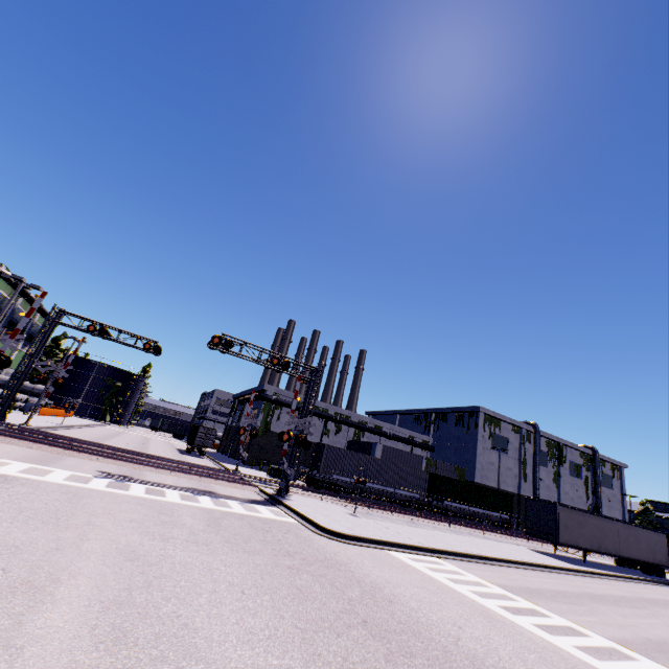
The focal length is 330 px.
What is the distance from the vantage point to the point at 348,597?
771 centimetres

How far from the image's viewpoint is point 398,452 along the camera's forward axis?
45188 millimetres

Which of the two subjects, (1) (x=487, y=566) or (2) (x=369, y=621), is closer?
(2) (x=369, y=621)

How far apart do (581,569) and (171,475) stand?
85.2 ft

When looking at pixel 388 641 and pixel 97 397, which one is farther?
pixel 97 397

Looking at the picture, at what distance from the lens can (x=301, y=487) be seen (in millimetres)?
28766

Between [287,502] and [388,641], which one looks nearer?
[388,641]

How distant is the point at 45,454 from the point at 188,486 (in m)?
7.12

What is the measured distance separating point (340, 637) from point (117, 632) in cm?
352

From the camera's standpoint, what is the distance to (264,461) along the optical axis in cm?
4162

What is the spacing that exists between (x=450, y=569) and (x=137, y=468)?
55.9 ft

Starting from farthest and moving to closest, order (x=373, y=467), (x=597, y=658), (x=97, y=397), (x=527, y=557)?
(x=97, y=397), (x=373, y=467), (x=527, y=557), (x=597, y=658)

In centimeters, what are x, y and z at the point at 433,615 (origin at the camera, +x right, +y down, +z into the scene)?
(233, 663, 790)

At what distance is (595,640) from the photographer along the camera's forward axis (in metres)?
8.97

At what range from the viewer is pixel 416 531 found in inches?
774

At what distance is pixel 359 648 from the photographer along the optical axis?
5.58 metres

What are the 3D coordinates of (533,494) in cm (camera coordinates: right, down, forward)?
(3036, 2446, 5100)

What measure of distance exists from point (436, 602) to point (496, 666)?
9.52ft

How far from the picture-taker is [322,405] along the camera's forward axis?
49469 millimetres

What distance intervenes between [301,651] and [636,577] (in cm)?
3207

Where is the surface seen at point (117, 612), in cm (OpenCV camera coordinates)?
(-320, 409, 493)

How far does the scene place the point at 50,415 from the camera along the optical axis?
44906 mm

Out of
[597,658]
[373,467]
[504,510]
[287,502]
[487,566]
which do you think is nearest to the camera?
[597,658]
